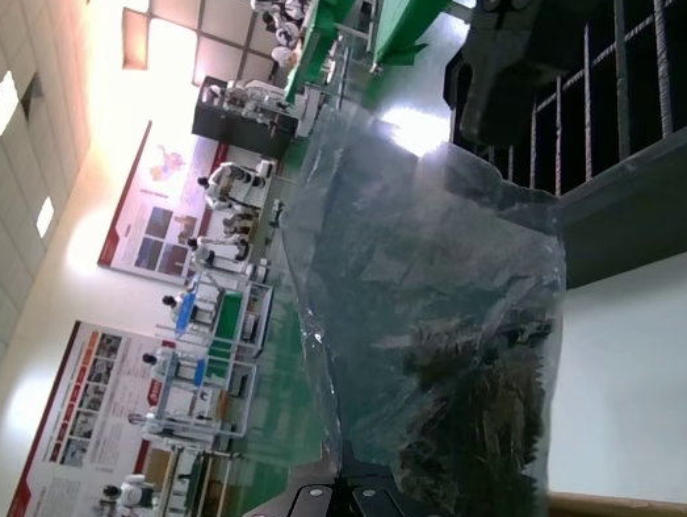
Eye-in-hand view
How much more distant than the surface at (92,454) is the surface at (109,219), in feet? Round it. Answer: Approximately 4 feet
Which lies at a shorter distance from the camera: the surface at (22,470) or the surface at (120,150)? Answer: The surface at (22,470)
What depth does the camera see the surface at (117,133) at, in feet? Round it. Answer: Approximately 27 feet
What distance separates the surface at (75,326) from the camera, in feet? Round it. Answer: Approximately 23 feet
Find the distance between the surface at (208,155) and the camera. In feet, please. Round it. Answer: Approximately 27 feet
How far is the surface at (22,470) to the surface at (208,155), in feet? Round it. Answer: Approximately 17 feet
